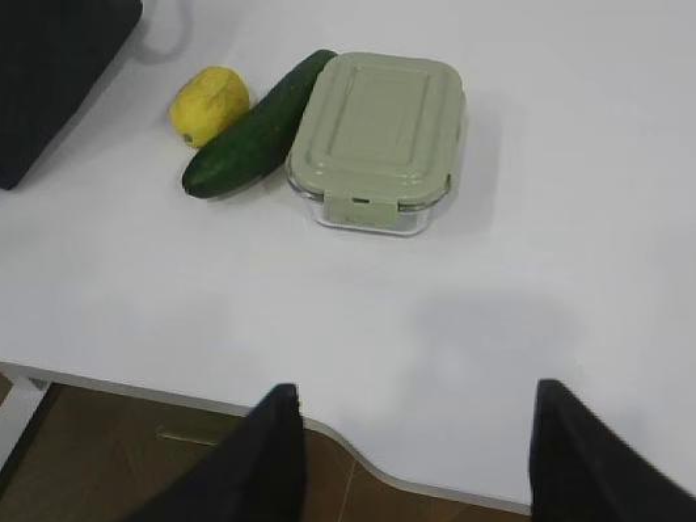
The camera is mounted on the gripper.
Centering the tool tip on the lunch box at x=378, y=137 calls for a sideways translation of 1.7 centimeters to the left.
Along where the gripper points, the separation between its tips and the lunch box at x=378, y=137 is 31.7 centimeters.
